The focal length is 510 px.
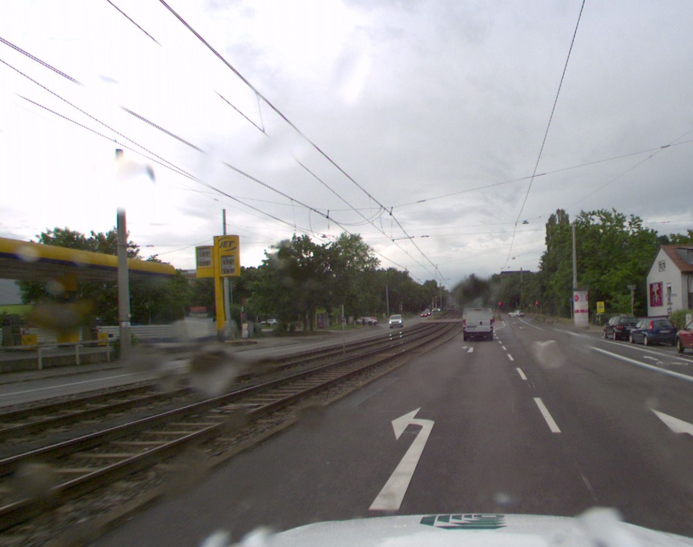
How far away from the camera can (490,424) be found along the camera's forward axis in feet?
23.2

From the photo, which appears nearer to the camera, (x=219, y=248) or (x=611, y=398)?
(x=611, y=398)

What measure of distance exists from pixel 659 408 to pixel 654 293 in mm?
54525

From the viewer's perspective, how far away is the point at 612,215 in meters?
62.2

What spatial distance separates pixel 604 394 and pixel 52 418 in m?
9.87

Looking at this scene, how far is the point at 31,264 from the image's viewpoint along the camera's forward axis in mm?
31120

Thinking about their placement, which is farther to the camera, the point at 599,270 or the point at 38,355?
the point at 599,270

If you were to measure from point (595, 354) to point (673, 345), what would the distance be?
7022 mm

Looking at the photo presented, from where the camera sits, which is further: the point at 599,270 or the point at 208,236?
the point at 599,270

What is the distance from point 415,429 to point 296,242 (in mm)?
58913

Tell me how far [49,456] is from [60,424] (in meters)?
2.96

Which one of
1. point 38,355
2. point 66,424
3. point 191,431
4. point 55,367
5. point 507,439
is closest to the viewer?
point 507,439

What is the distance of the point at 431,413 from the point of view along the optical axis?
822cm

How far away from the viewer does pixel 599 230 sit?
2330 inches

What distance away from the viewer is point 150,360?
95.3 feet

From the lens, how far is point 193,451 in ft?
22.0

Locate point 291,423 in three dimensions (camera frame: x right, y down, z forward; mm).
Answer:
(-729, 2197, 7779)

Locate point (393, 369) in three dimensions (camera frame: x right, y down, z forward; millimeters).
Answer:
(1532, 2905, 15553)

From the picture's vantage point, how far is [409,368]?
16342 millimetres

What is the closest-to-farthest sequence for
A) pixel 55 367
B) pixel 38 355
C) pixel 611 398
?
pixel 611 398, pixel 55 367, pixel 38 355

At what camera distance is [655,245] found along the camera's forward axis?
59472mm

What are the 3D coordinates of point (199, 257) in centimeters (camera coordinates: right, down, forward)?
(-1021, -103, 4155)

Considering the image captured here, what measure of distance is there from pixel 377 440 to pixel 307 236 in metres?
61.8
